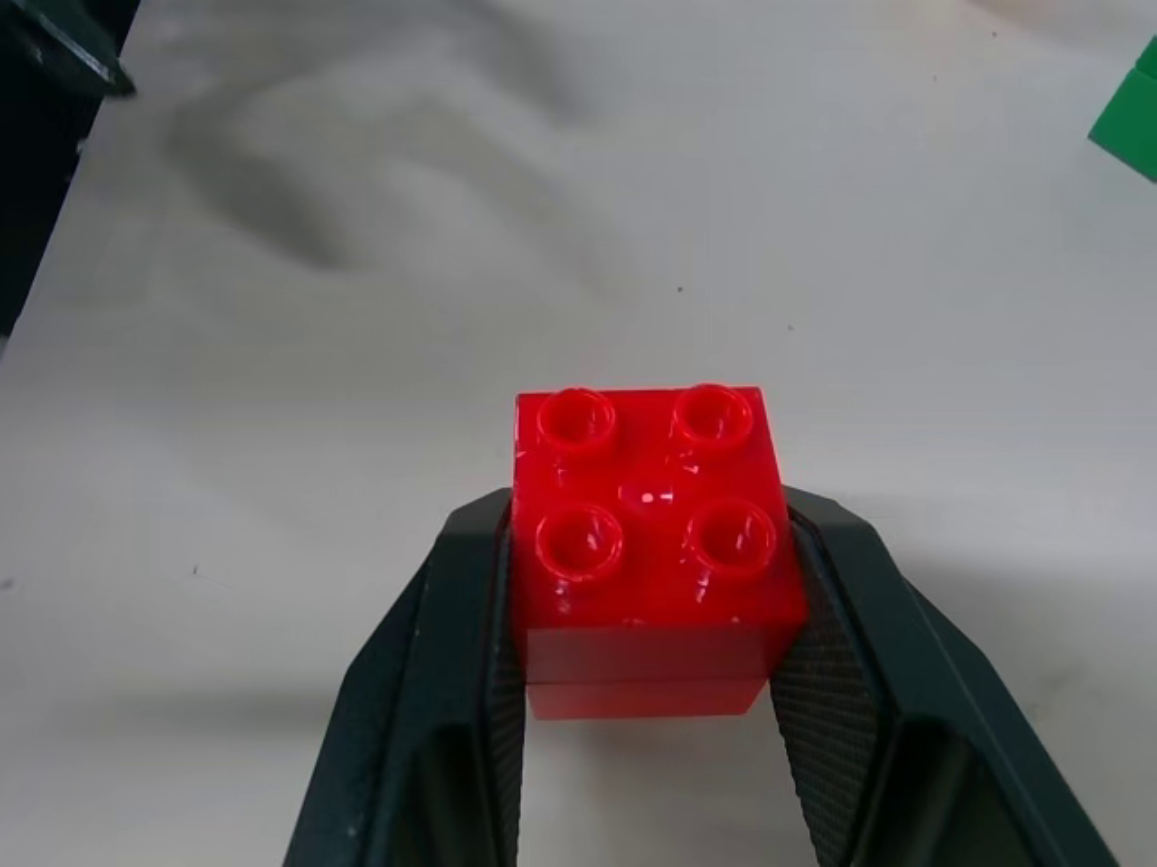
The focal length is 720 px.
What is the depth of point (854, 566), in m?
0.07
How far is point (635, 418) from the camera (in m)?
0.08
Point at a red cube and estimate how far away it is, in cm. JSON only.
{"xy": [660, 605], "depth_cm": 7.2}
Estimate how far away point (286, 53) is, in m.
0.21
